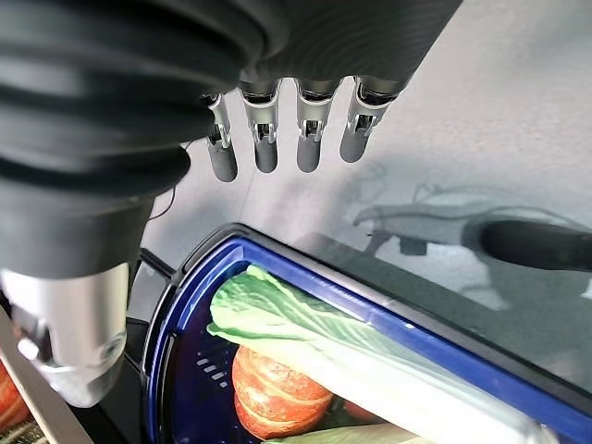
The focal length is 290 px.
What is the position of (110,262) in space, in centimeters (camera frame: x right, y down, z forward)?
(-3.3, 0.5, 5.6)

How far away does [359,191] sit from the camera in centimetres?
64.4

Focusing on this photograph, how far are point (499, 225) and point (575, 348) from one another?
0.745 feet

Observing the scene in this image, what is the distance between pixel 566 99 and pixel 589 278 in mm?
313

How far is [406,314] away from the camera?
26.2 cm

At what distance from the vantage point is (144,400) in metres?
0.363

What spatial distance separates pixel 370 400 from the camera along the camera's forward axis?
0.899 ft

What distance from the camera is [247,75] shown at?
9.1 centimetres

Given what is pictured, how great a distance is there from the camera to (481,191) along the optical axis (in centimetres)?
55.4

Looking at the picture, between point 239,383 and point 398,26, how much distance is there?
1.263 feet

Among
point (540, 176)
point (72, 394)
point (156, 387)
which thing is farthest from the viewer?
point (540, 176)

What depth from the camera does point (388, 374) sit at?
268 mm

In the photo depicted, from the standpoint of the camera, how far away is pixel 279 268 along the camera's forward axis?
318 millimetres

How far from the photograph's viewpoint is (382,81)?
0.102 metres

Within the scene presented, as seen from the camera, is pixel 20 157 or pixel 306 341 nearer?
pixel 20 157

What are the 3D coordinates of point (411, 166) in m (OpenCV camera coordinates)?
(0.267, -0.141, 0.605)

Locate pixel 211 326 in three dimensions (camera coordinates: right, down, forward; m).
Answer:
(-0.076, 0.099, 0.315)

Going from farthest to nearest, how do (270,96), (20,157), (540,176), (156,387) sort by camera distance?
(540,176), (156,387), (270,96), (20,157)

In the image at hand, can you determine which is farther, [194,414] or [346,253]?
[346,253]

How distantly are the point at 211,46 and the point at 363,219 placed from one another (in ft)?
2.017

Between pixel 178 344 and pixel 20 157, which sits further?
pixel 178 344

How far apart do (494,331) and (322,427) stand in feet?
1.199

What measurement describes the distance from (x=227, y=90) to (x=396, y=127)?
64.6cm
